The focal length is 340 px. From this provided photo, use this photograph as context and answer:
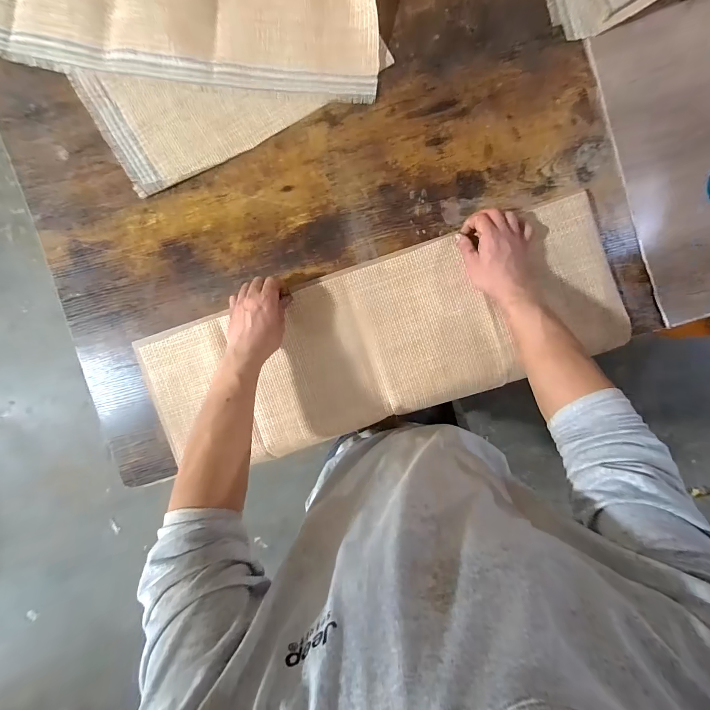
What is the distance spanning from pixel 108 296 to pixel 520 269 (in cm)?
65.4

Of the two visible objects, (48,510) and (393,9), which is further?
(48,510)

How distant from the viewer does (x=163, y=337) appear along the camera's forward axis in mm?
552

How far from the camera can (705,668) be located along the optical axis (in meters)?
0.18

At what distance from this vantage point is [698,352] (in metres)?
1.24

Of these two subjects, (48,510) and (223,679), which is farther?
(48,510)

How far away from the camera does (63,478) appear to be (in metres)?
1.57

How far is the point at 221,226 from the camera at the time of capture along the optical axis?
0.55 m

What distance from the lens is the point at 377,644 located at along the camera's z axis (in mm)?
216

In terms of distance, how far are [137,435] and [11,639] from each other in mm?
1704

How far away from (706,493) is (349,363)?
179.6cm

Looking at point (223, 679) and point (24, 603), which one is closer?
point (223, 679)

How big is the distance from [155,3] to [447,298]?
0.62 m

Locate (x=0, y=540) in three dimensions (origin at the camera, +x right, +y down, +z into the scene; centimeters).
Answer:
(-149.2, 77.9, 149.2)

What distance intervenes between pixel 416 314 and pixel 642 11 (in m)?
0.59

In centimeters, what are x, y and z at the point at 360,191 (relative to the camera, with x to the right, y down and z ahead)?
(1.0, -26.8, 53.9)

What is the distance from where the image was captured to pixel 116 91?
529 millimetres

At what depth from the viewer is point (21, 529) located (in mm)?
1508

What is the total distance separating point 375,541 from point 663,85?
79.3cm

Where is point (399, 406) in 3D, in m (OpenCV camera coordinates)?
(0.073, 0.083, 0.546)

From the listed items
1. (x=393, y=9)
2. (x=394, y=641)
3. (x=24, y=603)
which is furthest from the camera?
(x=24, y=603)

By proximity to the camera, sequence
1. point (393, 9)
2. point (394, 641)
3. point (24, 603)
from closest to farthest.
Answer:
point (394, 641), point (393, 9), point (24, 603)

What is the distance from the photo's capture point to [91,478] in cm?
160.9
